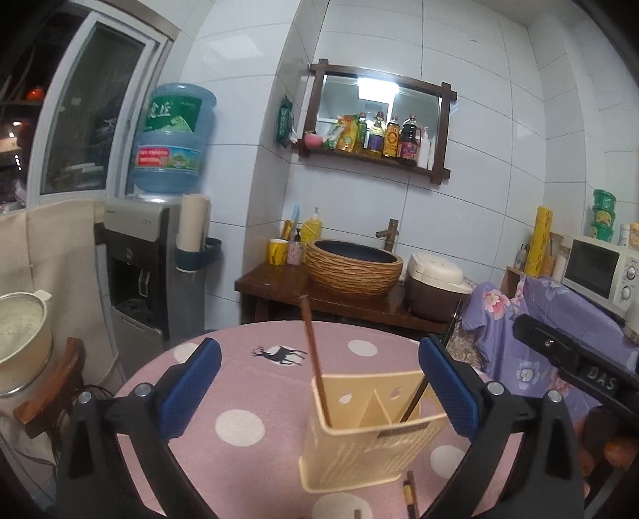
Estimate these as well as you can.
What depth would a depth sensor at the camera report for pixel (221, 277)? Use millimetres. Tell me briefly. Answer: The depth is 909 mm.
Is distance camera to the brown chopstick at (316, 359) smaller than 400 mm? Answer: yes
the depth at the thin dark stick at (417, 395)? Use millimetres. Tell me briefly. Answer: 230 mm or so.
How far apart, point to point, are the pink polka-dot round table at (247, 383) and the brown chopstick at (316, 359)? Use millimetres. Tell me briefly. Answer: About 242 mm, straight-line.
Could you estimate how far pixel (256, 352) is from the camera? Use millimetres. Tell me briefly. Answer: Its depth is about 470 mm.
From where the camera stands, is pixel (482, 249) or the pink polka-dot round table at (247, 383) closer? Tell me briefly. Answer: The pink polka-dot round table at (247, 383).
